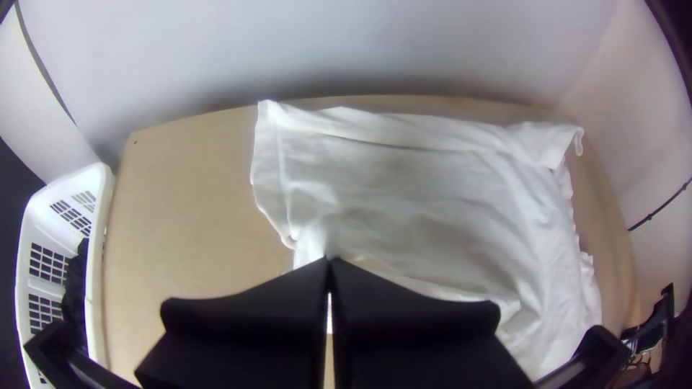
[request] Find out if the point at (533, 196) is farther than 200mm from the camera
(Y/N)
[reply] Y
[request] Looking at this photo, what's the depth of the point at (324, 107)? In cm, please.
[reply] 36cm
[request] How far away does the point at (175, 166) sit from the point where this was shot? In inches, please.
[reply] 12in
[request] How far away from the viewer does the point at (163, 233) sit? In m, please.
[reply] 0.26m
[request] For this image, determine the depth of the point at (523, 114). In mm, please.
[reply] 415mm
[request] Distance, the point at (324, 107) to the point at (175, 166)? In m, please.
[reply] 0.23m
